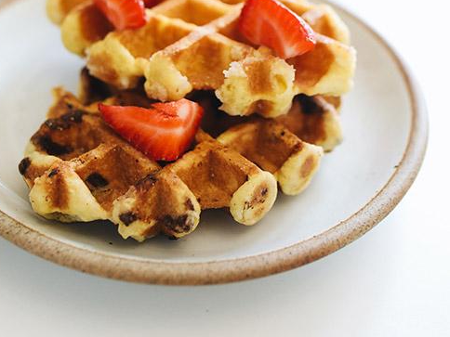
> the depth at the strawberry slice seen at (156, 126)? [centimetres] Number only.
42.7
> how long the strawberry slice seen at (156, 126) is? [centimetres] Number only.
3.4
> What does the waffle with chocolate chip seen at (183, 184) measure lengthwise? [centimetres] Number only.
11.5
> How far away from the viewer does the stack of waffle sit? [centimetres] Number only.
44.8
